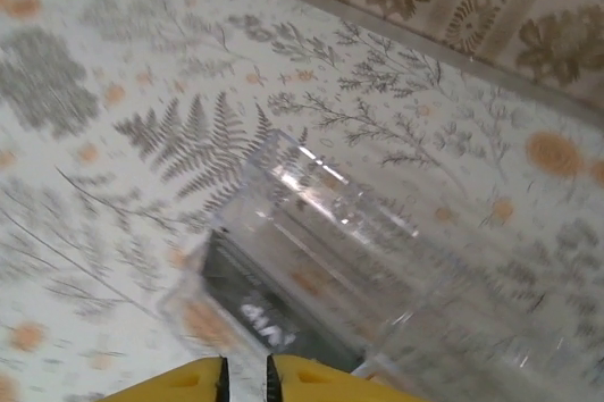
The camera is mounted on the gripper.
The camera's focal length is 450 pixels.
Input: What's the spacing between the jaw tips and the black VIP credit card at pixel (246, 292)?
(a) 12.6 centimetres (b) 25.8 centimetres (c) 18.0 centimetres (d) 36.9 centimetres
Output: a
